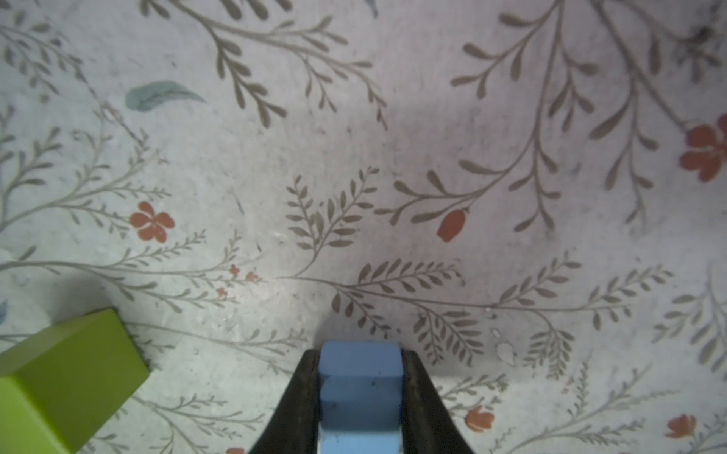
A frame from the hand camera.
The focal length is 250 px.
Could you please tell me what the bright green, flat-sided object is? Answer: It is a green block.
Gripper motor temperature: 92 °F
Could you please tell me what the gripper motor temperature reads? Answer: 92 °F
How far away from the viewer does the single blue block at (x=360, y=389) sit? [inches] Answer: 3.3 in from the camera.
Straight-line distance, the green cube at (x=66, y=373) to the single blue block at (x=360, y=389)? [inches] Answer: I get 3.6 in.
What's the camera depth reading for the point at (x=393, y=157)? [inches] Answer: About 3.2 in from the camera.
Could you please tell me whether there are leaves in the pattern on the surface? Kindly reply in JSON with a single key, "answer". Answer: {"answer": "yes"}
From where this photo was taken, how far away is the green cube at (x=66, y=373)? [inches] Answer: Close to 3.1 in.
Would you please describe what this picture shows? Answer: A gripper at the bottom edge has a blue block between its dark fingers, above a pale surface patterned with leafy sprigs and reddish flowers, with a green block at the lower left.
